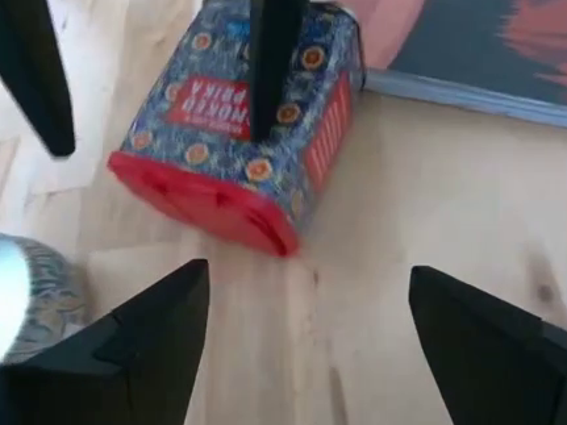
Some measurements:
> The spot at pixel (501,334) and the tin at pixel (238,119): which of them is farther from the lens? Use a full sentence.
Out of the spot at pixel (501,334) and the tin at pixel (238,119), the one further from the camera is the tin at pixel (238,119).
> How far does the camera sit from the spot at pixel (334,359)? Use a full sentence.
Relative to the camera, the spot at pixel (334,359) sits at a depth of 14.4 centimetres.
> Please compute the straight-line distance between the spot at pixel (134,246) and the spot at pixel (557,84). Use a full sentence.
The segment joining the spot at pixel (134,246) and the spot at pixel (557,84) has a length of 17.7 centimetres.
> Which is closer to where the photo was taken from, the spot at pixel (329,257) or the spot at pixel (365,23)? Use a full sentence.
Between the spot at pixel (329,257) and the spot at pixel (365,23), the one closer to the camera is the spot at pixel (329,257).
> Which sits further from the lens, the spot at pixel (134,246) or the spot at pixel (232,74)? Use a full sentence.
Checking the spot at pixel (232,74) against the spot at pixel (134,246), the farther from the camera turns out to be the spot at pixel (134,246).
> distance from camera to the spot at pixel (557,84)? Use a full sentence.
Seen from the camera, the spot at pixel (557,84) lies at a depth of 15.5 centimetres.
> Give the 3D distance separating the spot at pixel (334,359) and the tin at pixel (238,119). Use a full sentence.
The tin at pixel (238,119) lies at a distance from the spot at pixel (334,359) of about 8.7 centimetres.
